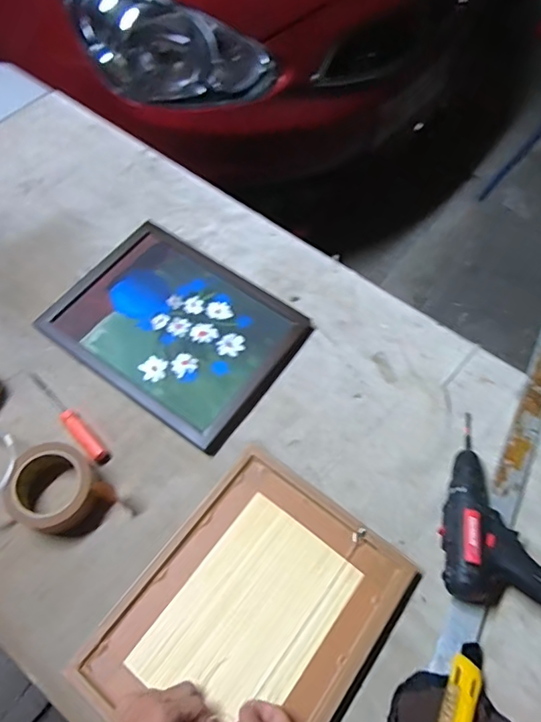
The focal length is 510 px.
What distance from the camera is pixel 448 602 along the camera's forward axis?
60.4cm

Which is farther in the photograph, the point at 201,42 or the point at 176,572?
the point at 201,42

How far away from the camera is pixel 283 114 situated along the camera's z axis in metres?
1.235

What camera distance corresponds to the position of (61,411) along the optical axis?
2.341 ft

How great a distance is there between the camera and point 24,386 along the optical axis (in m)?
0.731

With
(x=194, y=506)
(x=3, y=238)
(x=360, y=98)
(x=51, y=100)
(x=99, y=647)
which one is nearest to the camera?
(x=99, y=647)

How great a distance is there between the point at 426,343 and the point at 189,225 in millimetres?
446

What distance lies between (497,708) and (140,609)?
406mm

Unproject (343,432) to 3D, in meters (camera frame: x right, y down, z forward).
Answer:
(0.102, 0.101, 0.714)

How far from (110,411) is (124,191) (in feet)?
1.392

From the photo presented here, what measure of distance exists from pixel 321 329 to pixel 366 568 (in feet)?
1.137

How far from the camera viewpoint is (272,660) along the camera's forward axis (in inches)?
22.21

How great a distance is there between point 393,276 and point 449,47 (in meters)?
0.711

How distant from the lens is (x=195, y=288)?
0.806 meters

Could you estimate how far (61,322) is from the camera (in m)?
0.768

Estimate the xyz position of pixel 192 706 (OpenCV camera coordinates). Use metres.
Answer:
(-0.078, 0.343, 0.506)

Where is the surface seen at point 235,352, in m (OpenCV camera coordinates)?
(-0.052, -0.012, 0.751)

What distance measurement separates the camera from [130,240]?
843 mm

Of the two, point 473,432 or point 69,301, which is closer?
point 473,432

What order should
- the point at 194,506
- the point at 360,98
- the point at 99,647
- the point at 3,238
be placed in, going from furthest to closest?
the point at 360,98 > the point at 3,238 > the point at 194,506 > the point at 99,647

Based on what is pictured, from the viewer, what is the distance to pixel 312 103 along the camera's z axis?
1.250m

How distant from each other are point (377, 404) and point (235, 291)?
280mm

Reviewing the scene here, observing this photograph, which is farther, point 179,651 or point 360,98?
point 360,98
